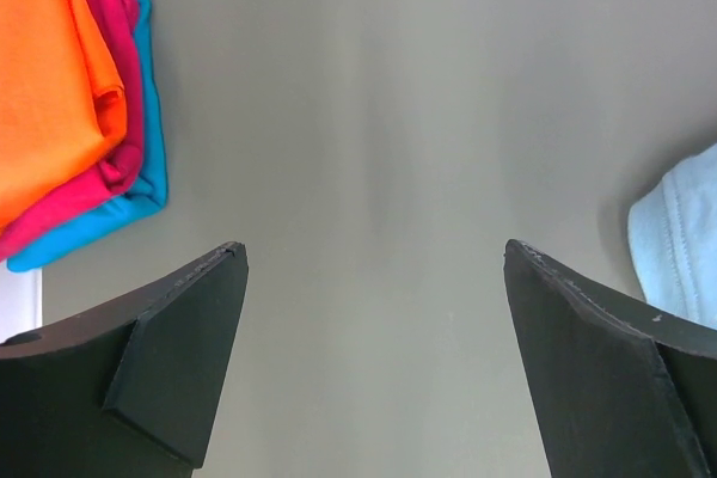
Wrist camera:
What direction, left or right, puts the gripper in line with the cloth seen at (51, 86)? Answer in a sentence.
To grasp the cloth seen at (51, 86), the jaws have to slide left.
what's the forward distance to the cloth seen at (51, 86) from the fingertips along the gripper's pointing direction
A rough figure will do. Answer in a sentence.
Depth-wise, along the approach, the cloth seen at (51, 86) lies in front of the fingers by 0.15 metres.
